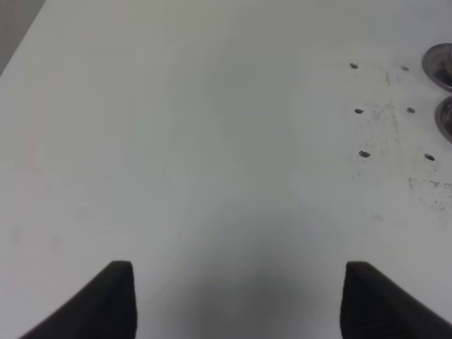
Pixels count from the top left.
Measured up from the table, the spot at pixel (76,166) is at 0.0 cm.
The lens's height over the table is 34.8 cm.
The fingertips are 23.0 cm off the table.
